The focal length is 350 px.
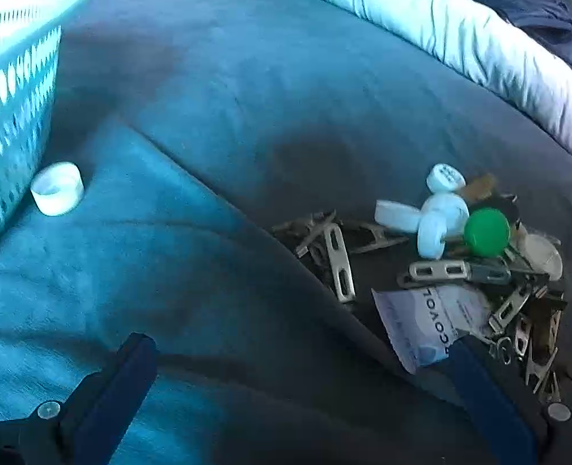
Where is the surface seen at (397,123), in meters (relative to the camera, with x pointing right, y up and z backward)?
(0.091, 0.089, -0.264)

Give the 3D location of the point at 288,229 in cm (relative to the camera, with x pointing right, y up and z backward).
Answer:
(0.1, 0.1, -16.8)

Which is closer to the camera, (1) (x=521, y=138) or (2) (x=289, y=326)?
(2) (x=289, y=326)

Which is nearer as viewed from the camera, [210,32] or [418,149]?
[418,149]

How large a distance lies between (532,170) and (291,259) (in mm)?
268

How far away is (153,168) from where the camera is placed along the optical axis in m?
0.185

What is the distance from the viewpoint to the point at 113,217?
15.7 centimetres

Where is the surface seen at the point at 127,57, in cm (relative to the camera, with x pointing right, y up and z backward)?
(-15.5, 16.9, -27.9)

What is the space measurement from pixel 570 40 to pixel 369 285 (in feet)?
2.019

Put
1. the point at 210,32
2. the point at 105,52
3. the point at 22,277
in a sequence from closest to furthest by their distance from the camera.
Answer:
1. the point at 22,277
2. the point at 105,52
3. the point at 210,32

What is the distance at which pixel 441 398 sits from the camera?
0.398 ft

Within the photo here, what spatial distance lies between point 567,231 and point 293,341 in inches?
9.77

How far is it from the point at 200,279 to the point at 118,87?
0.199 metres

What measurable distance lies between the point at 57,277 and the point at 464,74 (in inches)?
19.27

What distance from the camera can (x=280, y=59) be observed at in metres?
0.310

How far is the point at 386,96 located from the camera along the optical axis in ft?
0.965

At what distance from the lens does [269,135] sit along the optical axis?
0.731ft

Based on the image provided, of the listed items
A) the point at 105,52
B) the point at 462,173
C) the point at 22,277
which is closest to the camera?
the point at 22,277

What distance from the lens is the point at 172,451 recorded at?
9.6cm

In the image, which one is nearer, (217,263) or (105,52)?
(217,263)

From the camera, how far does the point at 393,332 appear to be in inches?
5.33

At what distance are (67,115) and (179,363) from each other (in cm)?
20.2

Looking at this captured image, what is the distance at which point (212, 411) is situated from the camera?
108mm
